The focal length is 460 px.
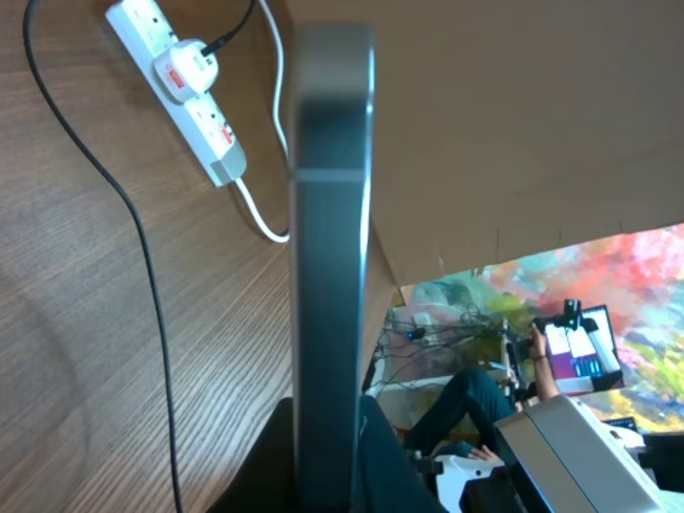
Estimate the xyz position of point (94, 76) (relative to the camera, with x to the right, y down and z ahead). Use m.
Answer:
(-0.220, -0.161, 0.402)

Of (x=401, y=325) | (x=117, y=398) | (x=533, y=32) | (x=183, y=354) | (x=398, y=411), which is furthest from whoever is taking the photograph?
(x=401, y=325)

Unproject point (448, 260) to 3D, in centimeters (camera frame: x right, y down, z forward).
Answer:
(21.9, 0.7, 96.6)

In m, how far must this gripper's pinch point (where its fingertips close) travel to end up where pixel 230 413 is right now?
0.40

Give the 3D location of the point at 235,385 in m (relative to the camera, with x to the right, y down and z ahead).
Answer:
(-0.111, 0.135, 0.479)

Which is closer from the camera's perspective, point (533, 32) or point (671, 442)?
point (671, 442)

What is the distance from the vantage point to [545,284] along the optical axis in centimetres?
243.5

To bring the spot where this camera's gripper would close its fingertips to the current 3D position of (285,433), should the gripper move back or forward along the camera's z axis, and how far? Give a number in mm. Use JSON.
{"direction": "back", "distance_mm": 20}

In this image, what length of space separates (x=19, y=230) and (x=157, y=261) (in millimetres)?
122

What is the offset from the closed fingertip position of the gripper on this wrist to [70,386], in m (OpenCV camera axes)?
(-0.190, 0.059, 0.227)

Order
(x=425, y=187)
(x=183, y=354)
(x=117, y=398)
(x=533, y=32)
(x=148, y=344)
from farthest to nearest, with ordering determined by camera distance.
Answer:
(x=425, y=187) > (x=533, y=32) > (x=183, y=354) > (x=148, y=344) > (x=117, y=398)

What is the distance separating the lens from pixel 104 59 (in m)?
0.42

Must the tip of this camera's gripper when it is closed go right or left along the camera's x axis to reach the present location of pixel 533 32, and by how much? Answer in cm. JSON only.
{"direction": "right", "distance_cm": 30.6}

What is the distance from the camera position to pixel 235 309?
1.660 feet

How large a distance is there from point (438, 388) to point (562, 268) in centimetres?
88.9

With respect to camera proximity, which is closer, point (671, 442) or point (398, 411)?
point (671, 442)

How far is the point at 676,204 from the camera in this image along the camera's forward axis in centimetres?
80.1

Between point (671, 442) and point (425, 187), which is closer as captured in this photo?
point (671, 442)

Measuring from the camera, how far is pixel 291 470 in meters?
0.07

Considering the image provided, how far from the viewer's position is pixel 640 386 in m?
2.51

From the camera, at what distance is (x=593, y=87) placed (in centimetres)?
74.8

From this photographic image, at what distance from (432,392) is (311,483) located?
8.382 ft

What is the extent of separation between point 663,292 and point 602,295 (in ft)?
0.90

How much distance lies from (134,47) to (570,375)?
2459mm

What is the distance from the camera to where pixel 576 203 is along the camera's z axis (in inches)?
33.01

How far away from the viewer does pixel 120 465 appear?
0.34 meters

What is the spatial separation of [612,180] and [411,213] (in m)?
0.35
